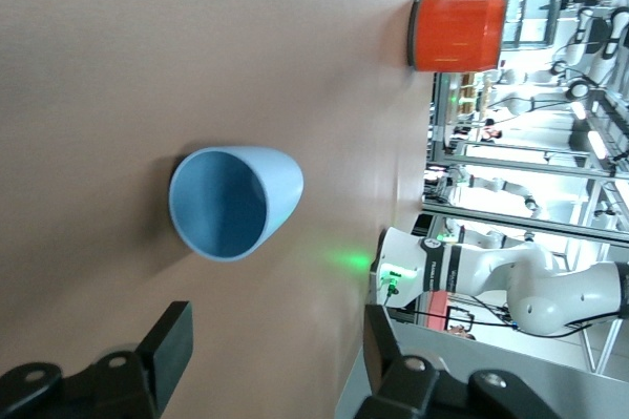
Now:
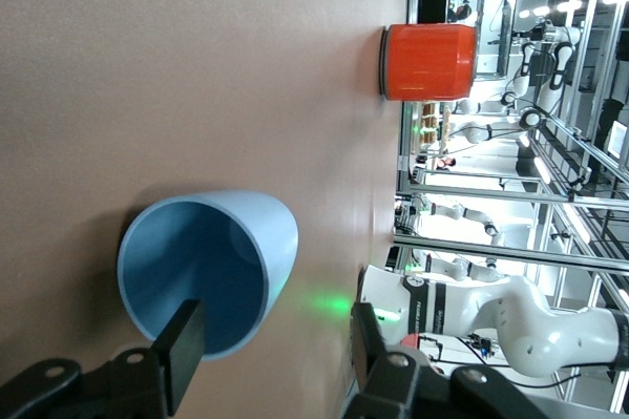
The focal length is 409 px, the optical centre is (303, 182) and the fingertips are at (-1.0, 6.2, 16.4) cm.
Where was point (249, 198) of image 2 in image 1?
[265, 153]
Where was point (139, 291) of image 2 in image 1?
[184, 216]
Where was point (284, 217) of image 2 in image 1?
[292, 171]
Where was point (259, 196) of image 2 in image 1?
[274, 152]
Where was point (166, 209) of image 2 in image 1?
[202, 157]
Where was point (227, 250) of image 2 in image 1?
[247, 191]
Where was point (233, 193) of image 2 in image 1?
[253, 148]
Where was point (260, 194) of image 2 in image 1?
[276, 151]
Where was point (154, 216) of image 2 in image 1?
[194, 162]
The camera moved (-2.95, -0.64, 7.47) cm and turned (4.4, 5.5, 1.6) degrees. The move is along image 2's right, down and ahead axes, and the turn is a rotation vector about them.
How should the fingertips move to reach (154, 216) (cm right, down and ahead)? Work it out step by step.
Match in image 1: (194, 162)
Lens distortion: small
With the camera's turn undone = (194, 162) rotated by (-4.4, -5.5, -1.6) degrees = (151, 197)
Disparity in y = 197 - 216 = -19 px
Pixels from centre = 197 - 182 = 15 px
Depth = (focal length × move down - pixels from centre × move ahead) / disparity = (409 × (-0.64) - 15 × 7.47) / (-19) = (-261.76 - 112.05) / (-19) = -373.81 / (-19) = 19.7 cm
Right of the camera = (x - centre x) × depth / focal length = (154 - 303) × 19.7 / 409 = -7.2 cm
Down from the camera = (y - centre y) × depth / focal length = (216 - 182) × 19.7 / 409 = 1.6 cm
From the fingertips = (right, down, depth) - fingertips = (-7.2, 1.6, 19.7) - (-1.0, 6.2, 16.4) = (-6.2, -4.6, 3.3) cm
Is that point where the fingertips would close? no
